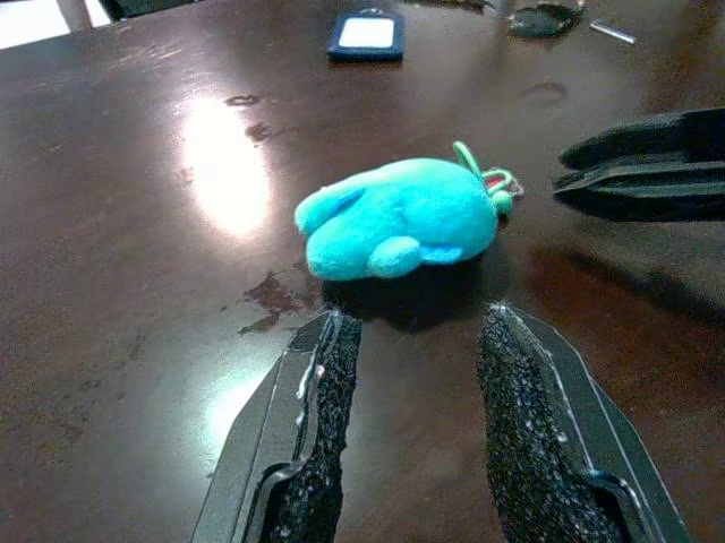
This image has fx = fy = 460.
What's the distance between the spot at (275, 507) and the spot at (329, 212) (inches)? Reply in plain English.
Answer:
Taking depth into account, the spot at (275, 507) and the spot at (329, 212) are 6.4 in apart.
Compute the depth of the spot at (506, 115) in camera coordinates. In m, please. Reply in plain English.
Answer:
Relative to the camera, the spot at (506, 115) sits at a depth of 0.329 m.
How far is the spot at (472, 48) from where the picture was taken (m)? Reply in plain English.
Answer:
The range from the camera to the spot at (472, 48) is 0.428 m.
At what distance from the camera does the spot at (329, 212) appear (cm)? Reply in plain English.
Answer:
The camera is separated from the spot at (329, 212) by 21.5 cm.
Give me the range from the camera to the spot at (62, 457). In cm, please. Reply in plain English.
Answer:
Looking through the camera, the spot at (62, 457) is about 17.0 cm away.
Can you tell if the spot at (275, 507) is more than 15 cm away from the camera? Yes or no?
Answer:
no
